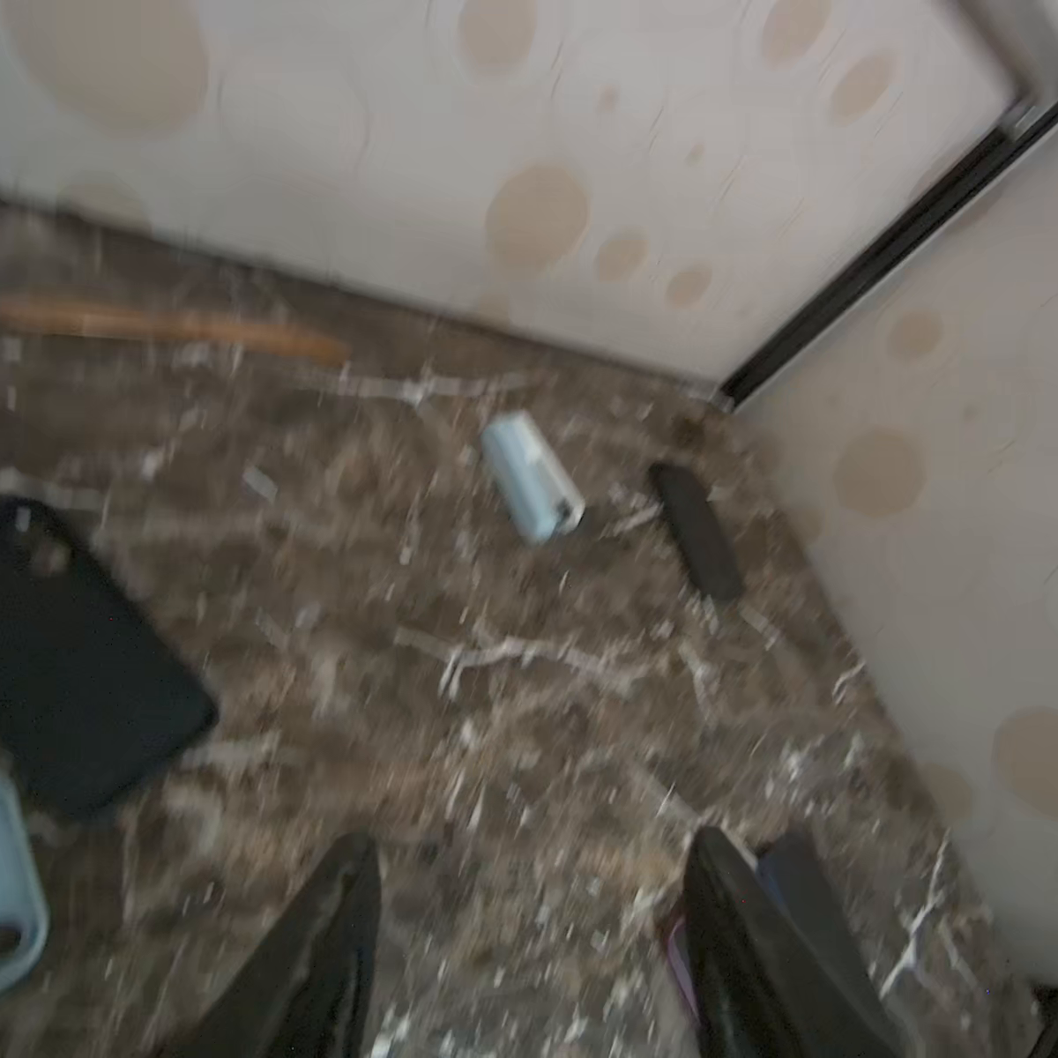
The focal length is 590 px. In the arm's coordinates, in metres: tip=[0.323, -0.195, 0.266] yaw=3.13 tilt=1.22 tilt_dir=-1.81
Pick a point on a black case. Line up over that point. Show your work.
Black case: at (39, 651)
Going straight down, the gripper lands at: (219, 992)
Gap right in the picture ≈ -0.115 m
Gap up in the picture ≈ 0.118 m
Picture right, in the arm's axes = (cos(yaw), sin(yaw)) = (cos(3.13), sin(3.13)) = (-1.000, 0.012)
Picture up, in the arm's axes = (-sin(yaw), cos(yaw)) = (-0.012, -1.000)
Move = gap right × picture right + gap up × picture up = -0.115 × (-1.000, 0.012) + 0.118 × (-0.012, -1.000) = (0.114, -0.119) m
Goal = tip + move = (0.323, -0.195) + (0.114, -0.119) = (0.437, -0.314) m
Distance to move = √(0.114² + (-0.119)²) = 0.165 m
Lined up before moving (within 0.02 m)? 0.165 ≥ 0.02, so no
